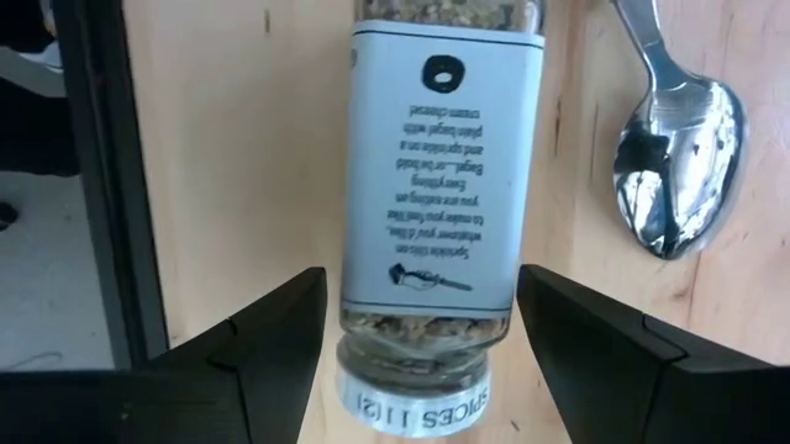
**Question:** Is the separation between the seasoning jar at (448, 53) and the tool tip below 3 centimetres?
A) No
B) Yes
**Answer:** A

